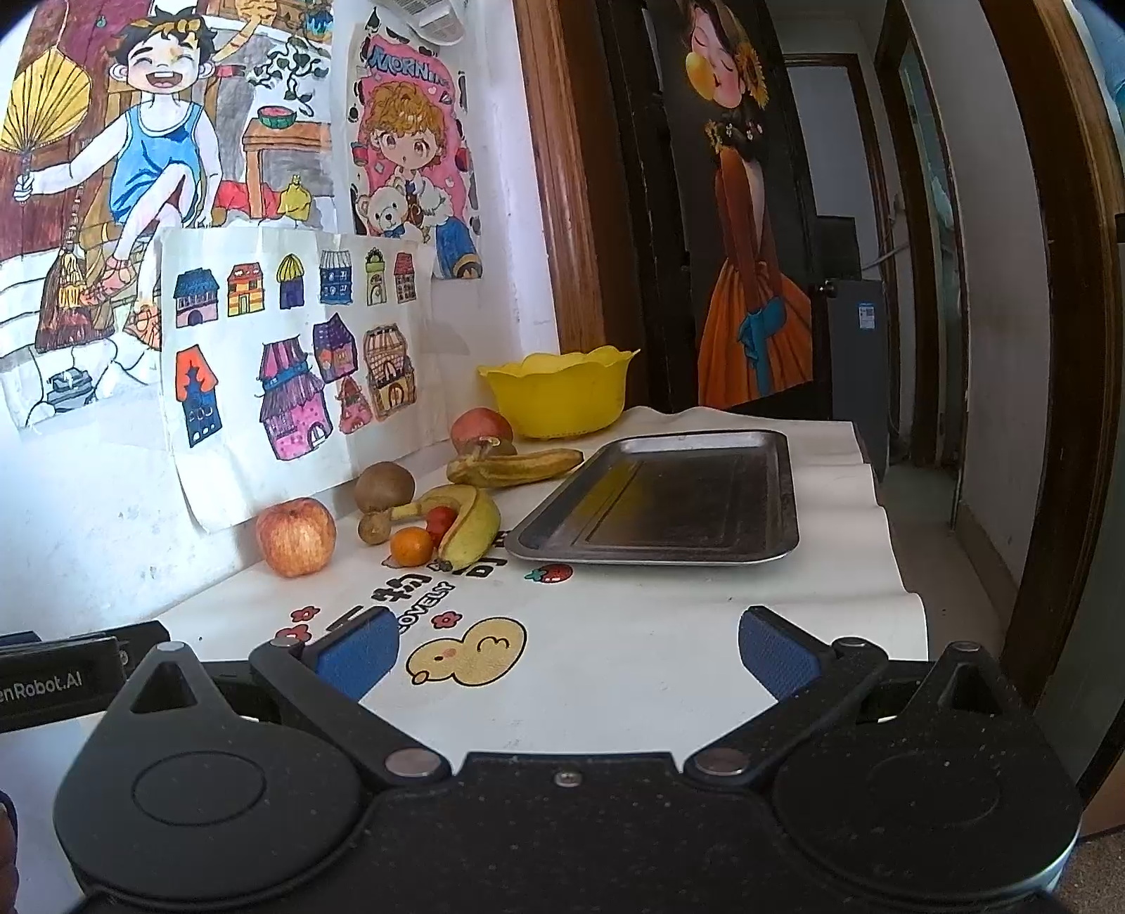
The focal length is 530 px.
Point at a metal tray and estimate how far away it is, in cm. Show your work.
Position in the image: (676, 501)
Opposite edges: (537, 505), (795, 495)
Apparent size = √((795 - 537)² + (505 - 495)²) = 258 px
Actual size ≈ 21.0 cm
Distance from the camera = focal length · actual size / apparent size = 530 · 21.0 / 258 = 43.1 cm
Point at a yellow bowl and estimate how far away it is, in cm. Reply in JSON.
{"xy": [560, 392], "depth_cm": 63.9}
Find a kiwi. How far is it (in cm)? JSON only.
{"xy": [384, 487], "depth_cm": 48.1}
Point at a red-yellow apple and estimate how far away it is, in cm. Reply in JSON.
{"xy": [296, 536], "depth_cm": 36.6}
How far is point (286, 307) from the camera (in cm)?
42.9
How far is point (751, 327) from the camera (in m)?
1.18
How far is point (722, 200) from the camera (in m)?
1.05
